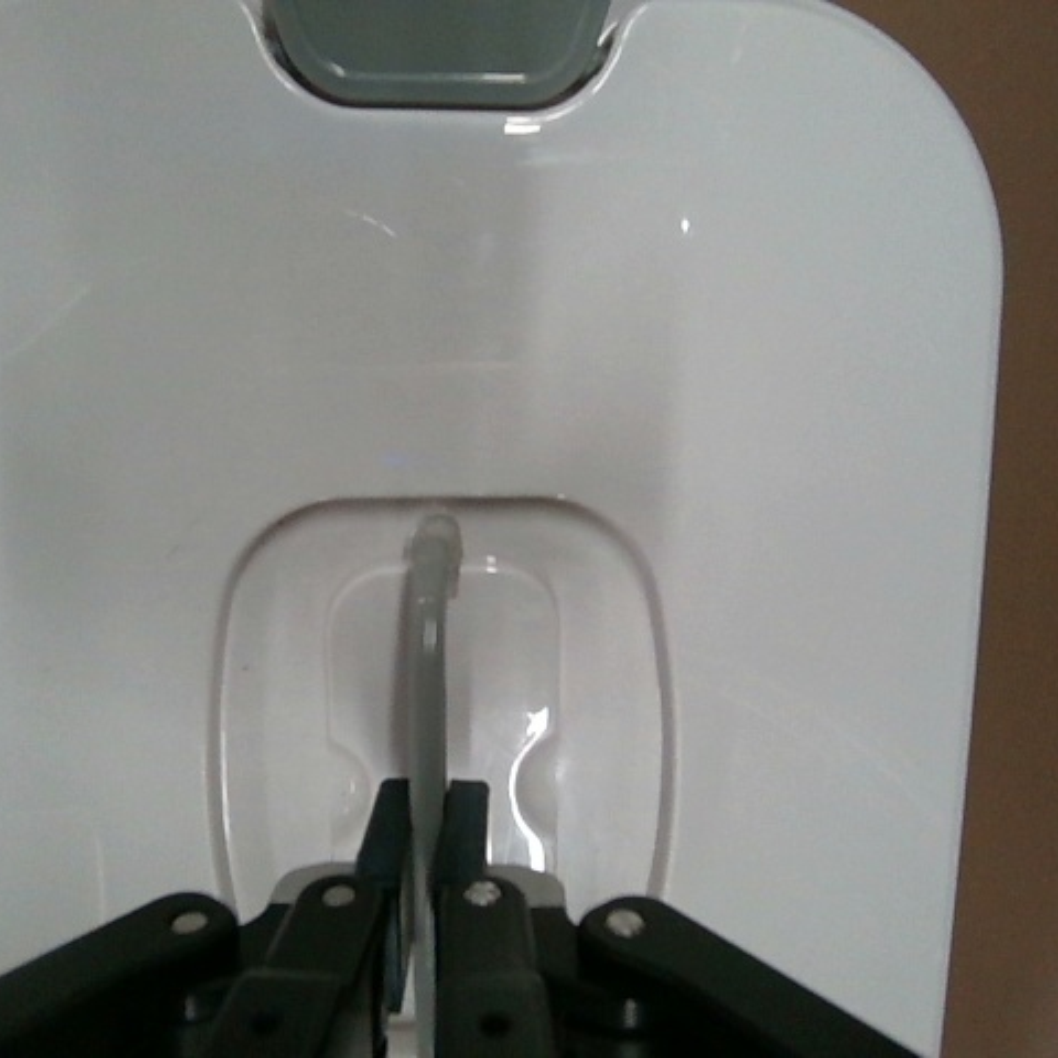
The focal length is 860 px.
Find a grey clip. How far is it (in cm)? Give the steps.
Pixel: (433, 47)
Endpoints: (281, 55), (605, 55)
Apparent span = 605 - 281 = 324 px
Actual span ≈ 5.9 cm
Distance = focal length · actual span / apparent span = 860 · 5.9 / 324 = 15.7 cm
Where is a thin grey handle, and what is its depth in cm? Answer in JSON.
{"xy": [428, 664], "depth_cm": 16.4}
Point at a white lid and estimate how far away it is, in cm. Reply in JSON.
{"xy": [104, 444], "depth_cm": 16.7}
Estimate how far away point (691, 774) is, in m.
0.181
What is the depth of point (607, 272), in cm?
16.4
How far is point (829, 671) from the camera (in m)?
0.178
